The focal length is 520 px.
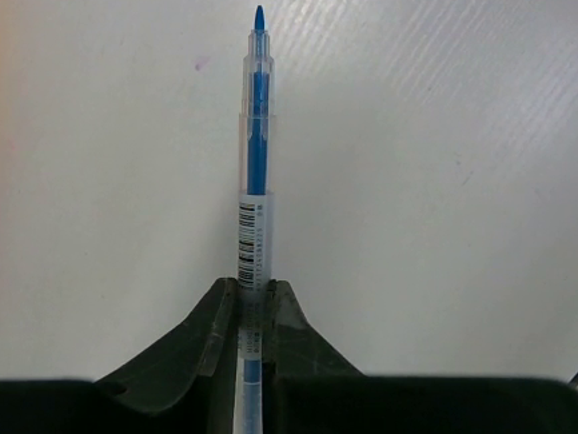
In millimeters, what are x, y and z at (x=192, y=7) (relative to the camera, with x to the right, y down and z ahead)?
(-46, -100, 250)

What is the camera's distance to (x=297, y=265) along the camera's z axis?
11.05 inches

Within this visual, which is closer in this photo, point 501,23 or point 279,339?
point 279,339

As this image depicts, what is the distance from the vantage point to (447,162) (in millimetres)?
266

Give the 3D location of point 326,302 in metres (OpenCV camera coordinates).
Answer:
(0.020, 0.047, 0.285)

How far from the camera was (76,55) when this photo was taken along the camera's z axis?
25.6 cm

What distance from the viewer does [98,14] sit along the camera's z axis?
9.89 inches

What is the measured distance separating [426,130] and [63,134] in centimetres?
18.5

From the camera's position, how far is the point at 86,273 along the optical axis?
284 millimetres

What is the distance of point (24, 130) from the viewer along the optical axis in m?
0.266

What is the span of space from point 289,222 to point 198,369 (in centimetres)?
19.4

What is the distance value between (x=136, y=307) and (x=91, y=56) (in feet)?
0.442

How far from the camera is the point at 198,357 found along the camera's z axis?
8.8 cm

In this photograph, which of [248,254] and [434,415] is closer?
[434,415]

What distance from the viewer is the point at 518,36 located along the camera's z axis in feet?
0.823

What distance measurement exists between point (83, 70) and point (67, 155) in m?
0.044

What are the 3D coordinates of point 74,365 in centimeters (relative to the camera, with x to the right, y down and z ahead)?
(-12.6, 8.7, 29.8)

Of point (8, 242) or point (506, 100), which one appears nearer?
point (506, 100)

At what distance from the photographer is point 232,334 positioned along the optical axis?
0.392ft

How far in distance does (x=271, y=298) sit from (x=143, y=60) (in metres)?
0.176

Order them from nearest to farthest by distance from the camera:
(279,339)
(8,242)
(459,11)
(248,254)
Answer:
(279,339) < (248,254) < (459,11) < (8,242)

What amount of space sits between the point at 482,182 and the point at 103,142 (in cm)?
19.5

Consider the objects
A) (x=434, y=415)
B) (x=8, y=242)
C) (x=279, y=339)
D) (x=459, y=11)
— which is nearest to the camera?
(x=434, y=415)
